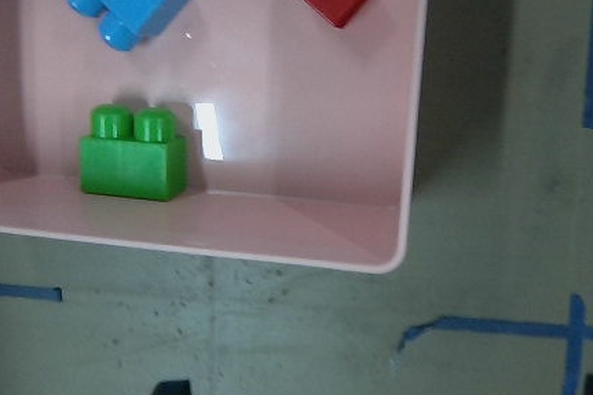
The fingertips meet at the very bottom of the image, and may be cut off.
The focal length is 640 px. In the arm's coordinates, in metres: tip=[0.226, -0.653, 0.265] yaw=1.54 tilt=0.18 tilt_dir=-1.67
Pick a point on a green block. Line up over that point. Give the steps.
Green block: pixel (131, 157)
Going straight down, the gripper lands at: (429, 207)
Gap right in the image ≈ -0.190 m
Gap up in the image ≈ 0.037 m
Image right, in the arm's axes = (cos(yaw), sin(yaw)) = (cos(1.54), sin(1.54)) = (0.031, 1.000)
Image up, in the arm's axes = (-sin(yaw), cos(yaw)) = (-1.000, 0.031)
Move = gap right * image right + gap up * image up = -0.190 * (0.031, 1.000) + 0.037 * (-1.000, 0.031) = (-0.043, -0.189) m
New position = tip + move = (0.226, -0.653) + (-0.043, -0.189) = (0.183, -0.842) m
Distance to move = sqrt((-0.043)^2 + (-0.189)^2) = 0.194 m
Lined up before moving (within 0.02 m)? 0.194 >= 0.02, so no
